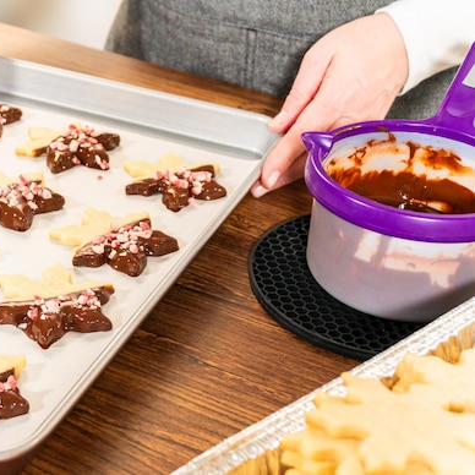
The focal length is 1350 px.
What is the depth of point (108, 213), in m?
1.198
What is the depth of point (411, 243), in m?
0.993
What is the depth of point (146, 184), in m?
1.229
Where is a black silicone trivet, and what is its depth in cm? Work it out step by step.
Pixel: (311, 299)
Opposite edges: (254, 246), (377, 353)
Size in pixels = √((377 − 254)² + (353 − 246)²) = 163 px
Real size ≈ 13.0 cm
Depth = focal length × real size ÷ size in pixels = 1350 × 13.0 ÷ 163 = 107.7 cm
